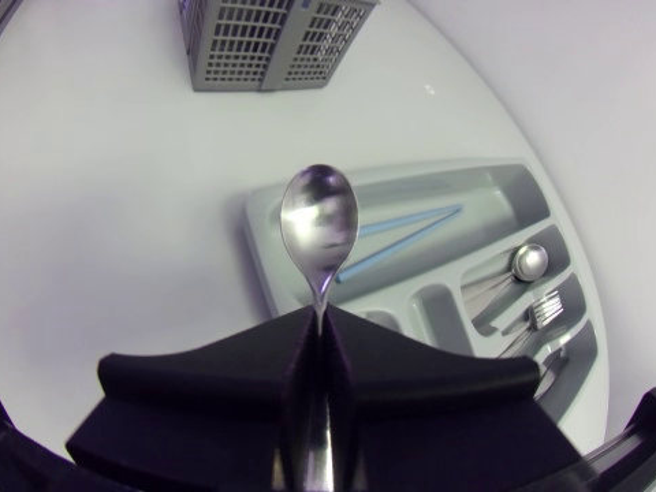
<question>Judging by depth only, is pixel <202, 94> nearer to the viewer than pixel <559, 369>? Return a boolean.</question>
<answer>true</answer>
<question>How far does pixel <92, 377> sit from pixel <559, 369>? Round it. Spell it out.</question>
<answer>eighteen inches</answer>
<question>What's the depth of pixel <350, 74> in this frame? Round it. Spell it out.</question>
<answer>thirteen inches</answer>
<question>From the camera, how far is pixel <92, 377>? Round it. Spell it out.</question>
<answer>five inches</answer>
